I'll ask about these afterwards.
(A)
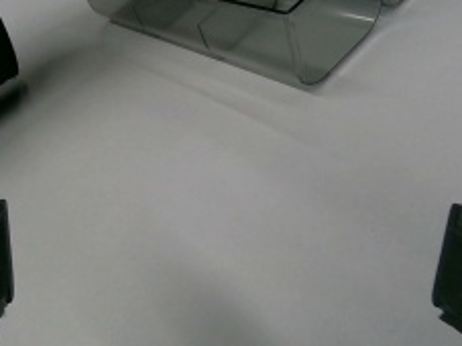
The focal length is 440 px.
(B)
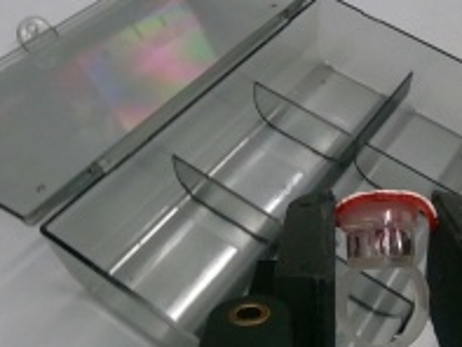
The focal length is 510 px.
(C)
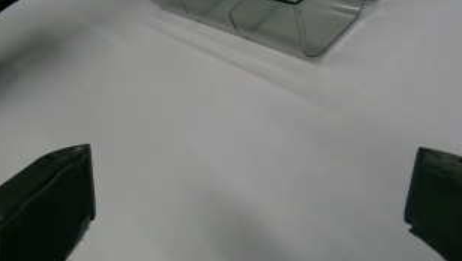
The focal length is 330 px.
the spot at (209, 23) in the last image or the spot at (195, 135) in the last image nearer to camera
The spot at (195, 135) in the last image is closer.
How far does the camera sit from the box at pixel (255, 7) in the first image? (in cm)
Maybe 18.2 cm.
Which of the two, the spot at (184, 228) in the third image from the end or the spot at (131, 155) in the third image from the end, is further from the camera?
My answer is the spot at (131, 155) in the third image from the end.
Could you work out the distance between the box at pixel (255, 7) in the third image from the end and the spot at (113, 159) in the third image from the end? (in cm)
About 9.9 cm, straight-line.
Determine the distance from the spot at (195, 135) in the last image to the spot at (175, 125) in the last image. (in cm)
Straight line: 2.0 cm.
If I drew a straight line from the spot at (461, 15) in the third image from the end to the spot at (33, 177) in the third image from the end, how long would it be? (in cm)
Around 22.2 cm, point to point.
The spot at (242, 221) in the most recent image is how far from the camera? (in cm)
Somewhere near 15.5 cm.
